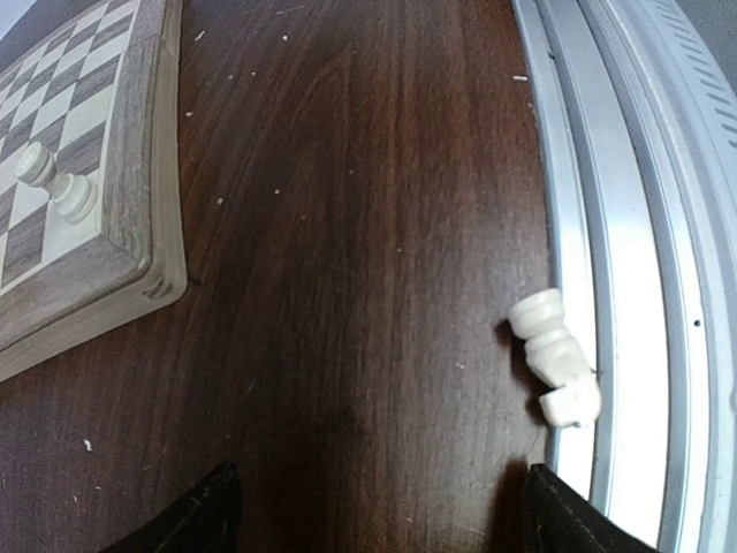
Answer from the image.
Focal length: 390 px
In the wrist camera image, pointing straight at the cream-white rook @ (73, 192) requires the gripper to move up.
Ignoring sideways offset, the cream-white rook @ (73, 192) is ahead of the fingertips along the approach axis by 5 cm.
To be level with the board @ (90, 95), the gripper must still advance 10 cm.
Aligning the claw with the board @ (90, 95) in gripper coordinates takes 15 cm left and 12 cm up.
